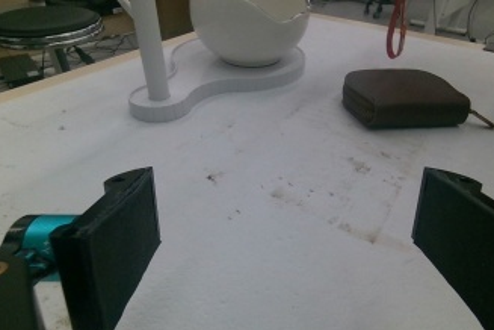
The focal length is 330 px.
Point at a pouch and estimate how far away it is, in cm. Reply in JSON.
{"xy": [393, 97], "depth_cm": 29.9}
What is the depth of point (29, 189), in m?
0.23
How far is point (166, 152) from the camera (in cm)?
27.2
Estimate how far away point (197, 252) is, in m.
0.19
